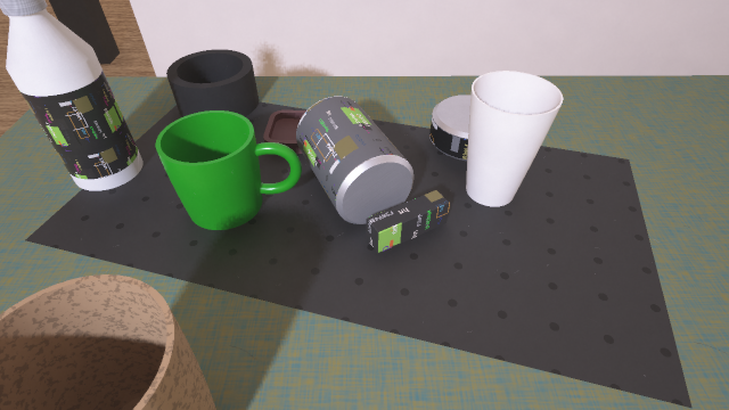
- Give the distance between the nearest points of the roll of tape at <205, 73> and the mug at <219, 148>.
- 101 mm
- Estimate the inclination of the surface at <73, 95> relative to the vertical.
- 0°
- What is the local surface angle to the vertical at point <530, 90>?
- 6°
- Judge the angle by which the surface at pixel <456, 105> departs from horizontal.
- 0°
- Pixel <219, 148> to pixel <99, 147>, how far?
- 107 mm
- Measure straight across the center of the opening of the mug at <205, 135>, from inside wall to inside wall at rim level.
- 71 mm
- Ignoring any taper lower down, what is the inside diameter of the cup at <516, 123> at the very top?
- 69 mm
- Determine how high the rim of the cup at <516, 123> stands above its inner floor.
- 105 mm
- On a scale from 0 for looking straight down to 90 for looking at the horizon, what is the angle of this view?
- 46°
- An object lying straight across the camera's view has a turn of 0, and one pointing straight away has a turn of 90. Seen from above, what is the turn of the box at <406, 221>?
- 30°
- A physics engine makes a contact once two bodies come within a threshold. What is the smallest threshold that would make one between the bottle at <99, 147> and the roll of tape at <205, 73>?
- 73 mm
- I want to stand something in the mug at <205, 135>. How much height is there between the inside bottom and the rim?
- 74 mm
